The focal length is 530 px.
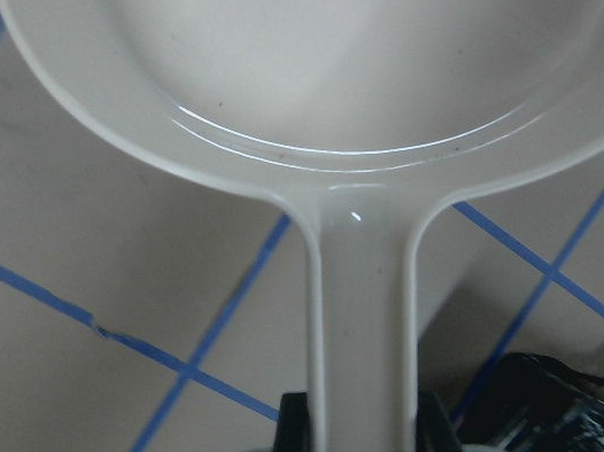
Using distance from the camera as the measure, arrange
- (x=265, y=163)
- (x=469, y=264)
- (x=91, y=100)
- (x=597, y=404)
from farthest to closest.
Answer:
(x=469, y=264) → (x=597, y=404) → (x=265, y=163) → (x=91, y=100)

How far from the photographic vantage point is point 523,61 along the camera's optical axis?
196 millimetres

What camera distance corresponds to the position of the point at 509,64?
196 mm

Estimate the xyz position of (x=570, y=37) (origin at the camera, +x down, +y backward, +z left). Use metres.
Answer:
(-0.069, -0.193, -0.098)

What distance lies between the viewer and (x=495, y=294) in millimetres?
469

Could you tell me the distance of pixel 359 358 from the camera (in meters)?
0.14

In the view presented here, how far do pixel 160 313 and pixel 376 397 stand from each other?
1.011ft

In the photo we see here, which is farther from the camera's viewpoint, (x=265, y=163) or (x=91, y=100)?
(x=265, y=163)

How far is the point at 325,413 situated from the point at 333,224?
0.05 m

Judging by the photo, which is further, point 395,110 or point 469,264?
point 469,264

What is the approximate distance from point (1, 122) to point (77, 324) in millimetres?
155

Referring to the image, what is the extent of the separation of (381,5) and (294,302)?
0.28 m

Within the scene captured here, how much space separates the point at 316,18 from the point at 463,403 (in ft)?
1.31

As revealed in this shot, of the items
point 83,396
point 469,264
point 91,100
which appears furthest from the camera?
point 469,264

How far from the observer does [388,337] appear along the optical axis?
0.14 metres

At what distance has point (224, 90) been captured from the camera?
7.96 inches

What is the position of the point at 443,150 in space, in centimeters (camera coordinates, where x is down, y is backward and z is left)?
(-2.8, -19.6, -5.2)

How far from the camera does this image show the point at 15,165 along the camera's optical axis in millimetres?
380

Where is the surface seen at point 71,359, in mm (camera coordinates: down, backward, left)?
(103, -414, 177)

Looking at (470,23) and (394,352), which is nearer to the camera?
(394,352)

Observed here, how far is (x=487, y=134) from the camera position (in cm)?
19.6

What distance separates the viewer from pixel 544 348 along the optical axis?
48.8cm

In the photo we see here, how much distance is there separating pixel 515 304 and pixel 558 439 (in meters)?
0.13
